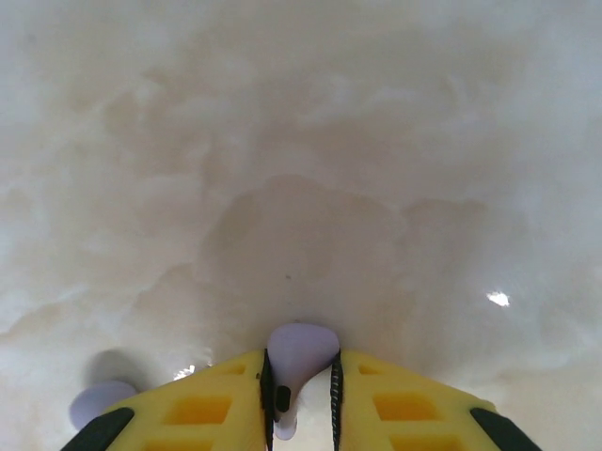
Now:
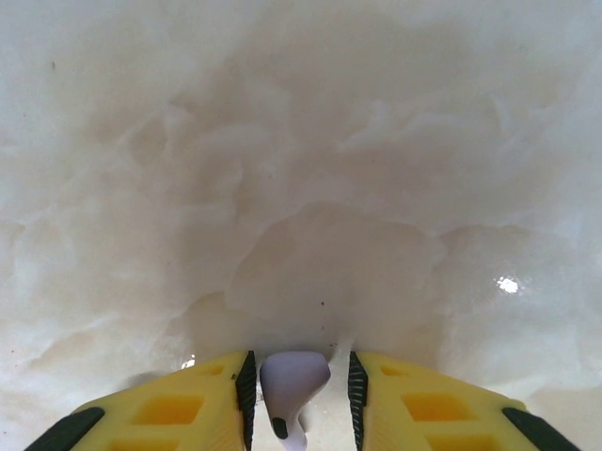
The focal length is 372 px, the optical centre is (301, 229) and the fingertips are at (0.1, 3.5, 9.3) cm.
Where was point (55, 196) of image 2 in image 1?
[28, 165]
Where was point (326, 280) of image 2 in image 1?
[293, 253]
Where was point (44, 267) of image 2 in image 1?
[14, 238]
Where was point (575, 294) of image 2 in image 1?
[534, 271]
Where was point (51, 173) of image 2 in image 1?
[24, 142]
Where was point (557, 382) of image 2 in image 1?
[522, 363]
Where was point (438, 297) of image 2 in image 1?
[401, 272]
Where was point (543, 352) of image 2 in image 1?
[507, 331]
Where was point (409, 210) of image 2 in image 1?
[372, 184]
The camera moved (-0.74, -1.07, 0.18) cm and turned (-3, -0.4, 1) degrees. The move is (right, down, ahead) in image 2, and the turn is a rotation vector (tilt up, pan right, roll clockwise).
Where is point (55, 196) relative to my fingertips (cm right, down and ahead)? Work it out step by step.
In image 1: (28, 165)
Lens distortion: small
Without the rotation = (28, 165) rotated by (3, 0.4, -1) degrees = (28, 150)
Shift in y = 150 - 196 = -46 px
Pixels from centre = 150 - 229 = -79 px
Depth = (focal length · move down - pixels from centre · move ahead) / shift = (372 · (-1.07) - (-79) · 0.18) / (-46) = (-398.04 - (-14.22)) / (-46) = -383.82 / (-46) = 8.3 cm
Right of the camera = (x - centre x) · depth / focal length = (55 - 301) · 8.3 / 372 = -5.5 cm
Down from the camera = (y - centre y) · depth / focal length = (196 - 229) · 8.3 / 372 = -0.7 cm
Offset = (right, down, depth) - fingertips = (-5.5, -0.7, 8.3) - (0.1, 3.5, 9.3) = (-5.6, -4.2, -1.0) cm
If I closed now, would that point be between the fingertips? no
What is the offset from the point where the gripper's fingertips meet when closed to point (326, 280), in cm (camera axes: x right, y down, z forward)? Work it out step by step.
In image 1: (293, 253)
Lens distortion: small
Without the rotation = (293, 253) rotated by (3, 0.4, -1) degrees = (296, 234)
Shift in y = 234 - 280 = -46 px
Pixels from centre = 234 - 229 = 5 px
Depth = (focal length · move down - pixels from centre · move ahead) / shift = (372 · (-1.07) - 5 · 0.18) / (-46) = (-398.04 - 0.9) / (-46) = -398.94 / (-46) = 8.7 cm
Right of the camera = (x - centre x) · depth / focal length = (326 - 301) · 8.7 / 372 = 0.6 cm
Down from the camera = (y - centre y) · depth / focal length = (280 - 229) · 8.7 / 372 = 1.2 cm
Offset = (right, down, depth) - fingertips = (0.6, 1.2, 8.7) - (0.1, 3.5, 9.3) = (0.5, -2.3, -0.6) cm
If I closed now, would that point be between the fingertips? no
